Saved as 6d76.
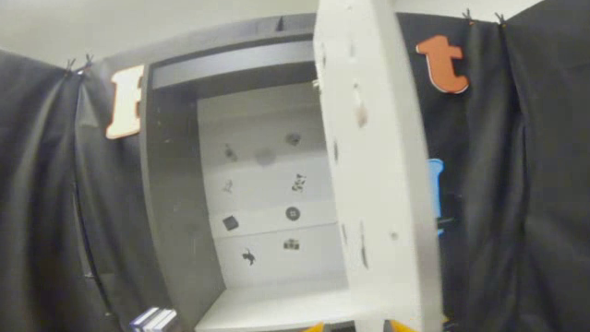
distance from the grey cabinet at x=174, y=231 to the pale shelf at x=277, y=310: 29.5 centimetres
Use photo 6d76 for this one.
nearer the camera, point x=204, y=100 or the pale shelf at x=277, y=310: the pale shelf at x=277, y=310
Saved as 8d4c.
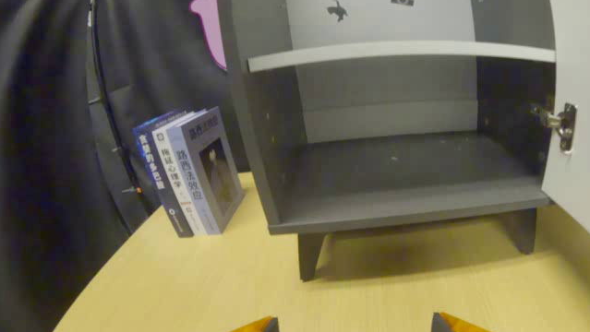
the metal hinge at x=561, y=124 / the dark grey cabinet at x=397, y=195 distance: 22.8 centimetres
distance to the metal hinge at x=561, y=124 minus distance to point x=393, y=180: -17.0 centimetres
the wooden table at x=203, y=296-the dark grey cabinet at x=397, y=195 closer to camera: the dark grey cabinet
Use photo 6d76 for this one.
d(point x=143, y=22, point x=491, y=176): 231.2 centimetres
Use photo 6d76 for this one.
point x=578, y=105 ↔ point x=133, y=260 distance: 175.2 centimetres
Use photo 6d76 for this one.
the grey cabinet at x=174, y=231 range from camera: 60.2 centimetres
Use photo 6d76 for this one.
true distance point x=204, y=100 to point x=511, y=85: 118.0 centimetres
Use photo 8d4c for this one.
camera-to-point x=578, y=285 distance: 24.2 centimetres
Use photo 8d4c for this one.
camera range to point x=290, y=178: 44.7 centimetres
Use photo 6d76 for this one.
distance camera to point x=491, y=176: 97.6 centimetres
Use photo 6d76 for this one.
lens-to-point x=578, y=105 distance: 69.3 centimetres
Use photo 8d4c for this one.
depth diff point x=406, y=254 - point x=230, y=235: -17.7 centimetres
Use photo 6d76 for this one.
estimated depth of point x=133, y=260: 98.6 centimetres
